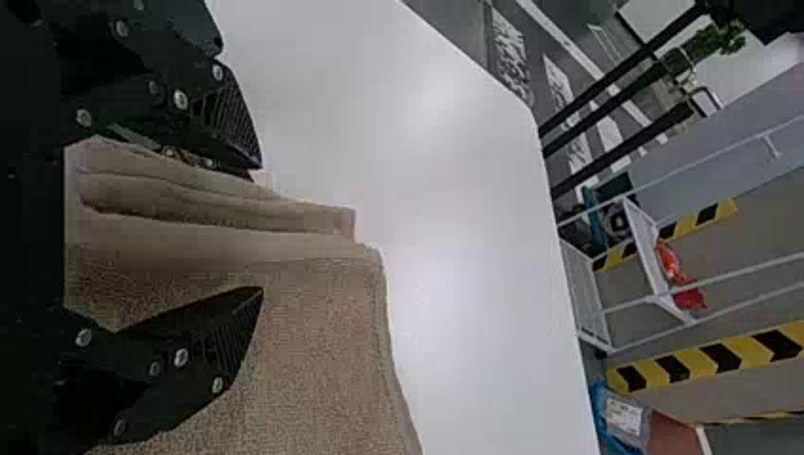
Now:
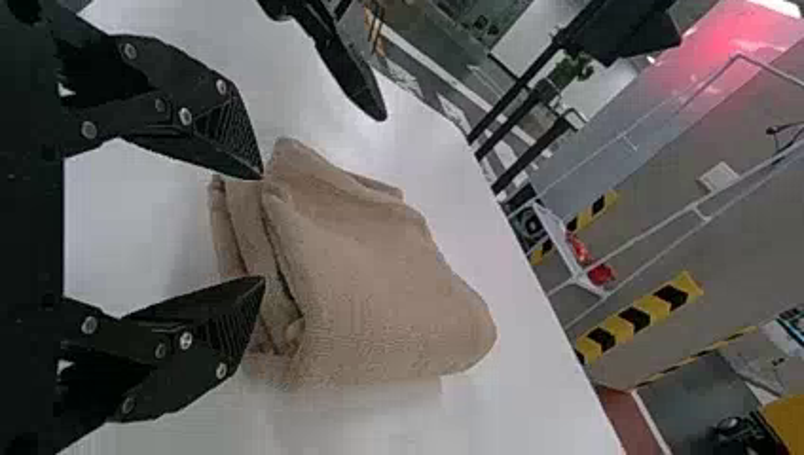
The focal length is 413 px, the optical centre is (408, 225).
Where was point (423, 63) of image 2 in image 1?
[535, 17]
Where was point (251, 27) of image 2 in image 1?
out of view
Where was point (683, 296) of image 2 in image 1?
[794, 348]
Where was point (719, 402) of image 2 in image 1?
out of view
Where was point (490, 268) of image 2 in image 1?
[508, 332]
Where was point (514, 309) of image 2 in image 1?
[526, 403]
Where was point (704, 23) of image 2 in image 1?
out of view
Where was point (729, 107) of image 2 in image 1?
out of view
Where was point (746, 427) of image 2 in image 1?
out of view
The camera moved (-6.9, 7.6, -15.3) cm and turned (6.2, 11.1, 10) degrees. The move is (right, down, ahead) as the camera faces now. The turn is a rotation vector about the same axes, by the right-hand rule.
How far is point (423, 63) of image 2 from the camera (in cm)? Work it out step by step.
Same point in image 1: (535, 17)
Lens distortion: small
Without the rotation = (535, 17) rotated by (-6.2, -11.1, -10) degrees = (417, 65)
Parallax in x = 417 − 423 = -6 px, too small to triangulate
Depth by eye ≈ 529.6 cm
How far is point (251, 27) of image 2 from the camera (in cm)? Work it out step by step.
Same point in image 1: out of view, so can't triangulate
Depth by eye ≈ 56.9 cm
